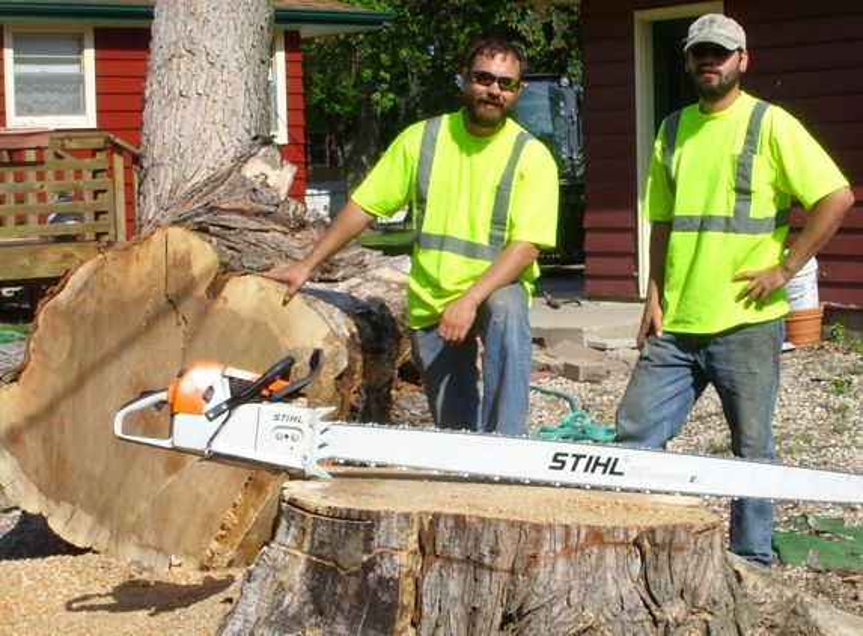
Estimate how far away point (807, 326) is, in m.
9.305
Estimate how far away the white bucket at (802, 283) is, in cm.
921.1
